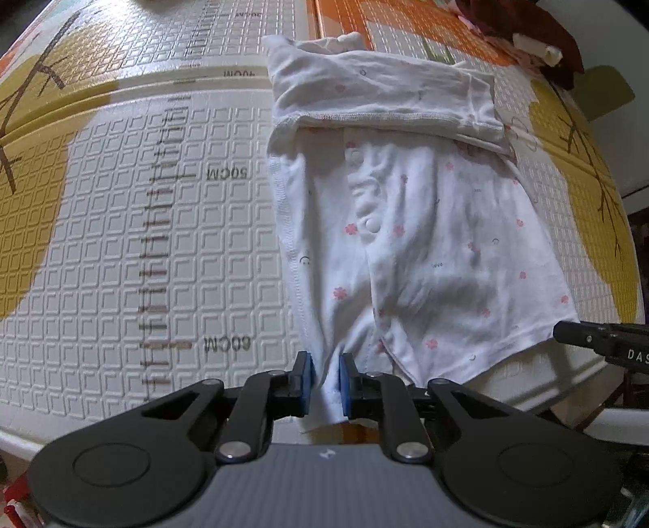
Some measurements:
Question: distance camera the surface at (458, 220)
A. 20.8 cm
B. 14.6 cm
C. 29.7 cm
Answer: A. 20.8 cm

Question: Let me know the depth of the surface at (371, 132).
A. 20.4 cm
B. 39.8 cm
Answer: A. 20.4 cm

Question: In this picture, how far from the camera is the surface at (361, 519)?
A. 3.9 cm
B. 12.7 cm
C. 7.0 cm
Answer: A. 3.9 cm

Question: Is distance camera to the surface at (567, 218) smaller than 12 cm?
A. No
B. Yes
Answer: A. No

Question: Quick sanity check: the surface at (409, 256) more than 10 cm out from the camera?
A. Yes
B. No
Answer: A. Yes

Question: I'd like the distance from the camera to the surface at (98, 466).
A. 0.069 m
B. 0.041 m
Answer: B. 0.041 m

